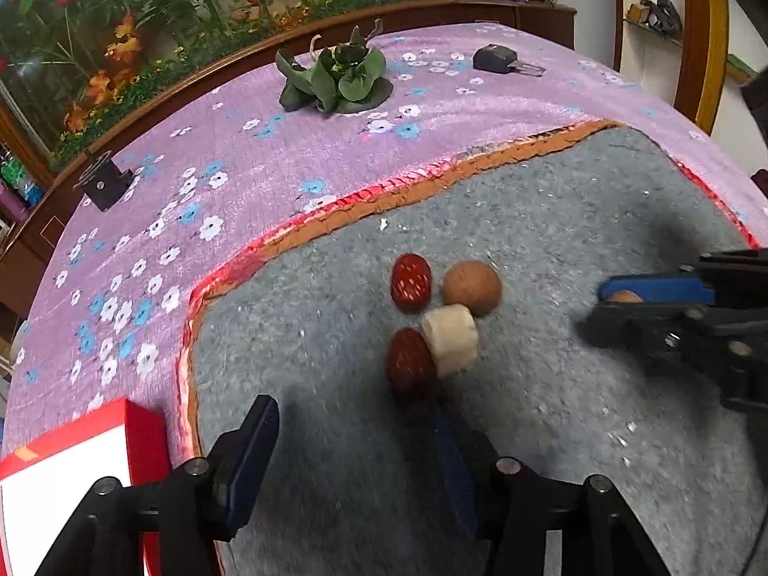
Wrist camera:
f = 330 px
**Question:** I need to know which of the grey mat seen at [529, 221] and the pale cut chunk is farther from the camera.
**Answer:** Given the grey mat and the pale cut chunk, the farther one from the lens is the grey mat.

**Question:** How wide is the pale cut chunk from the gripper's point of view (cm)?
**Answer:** To grasp the pale cut chunk, the gripper must open about 2.0cm.

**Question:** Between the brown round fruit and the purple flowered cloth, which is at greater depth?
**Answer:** Comparing the brown round fruit with the purple flowered cloth, the object at greater depth is the purple flowered cloth.

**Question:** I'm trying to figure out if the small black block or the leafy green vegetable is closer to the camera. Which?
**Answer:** Weighing the small black block against the leafy green vegetable for camera distance, the nearer is the leafy green vegetable.

